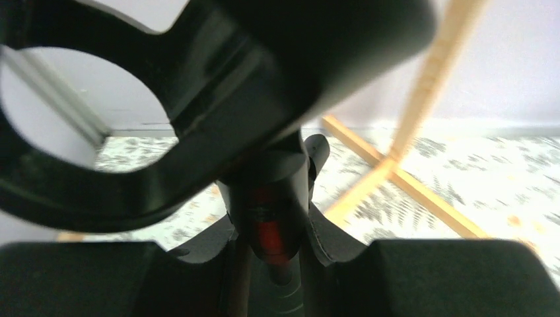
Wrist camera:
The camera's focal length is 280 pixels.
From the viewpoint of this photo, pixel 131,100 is 46 cm away.
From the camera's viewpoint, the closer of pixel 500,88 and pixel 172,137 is pixel 500,88.
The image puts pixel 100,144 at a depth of 52 cm.
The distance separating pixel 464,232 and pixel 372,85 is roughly 23 cm.
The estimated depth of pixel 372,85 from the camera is 42 cm.
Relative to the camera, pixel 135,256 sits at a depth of 3 cm.
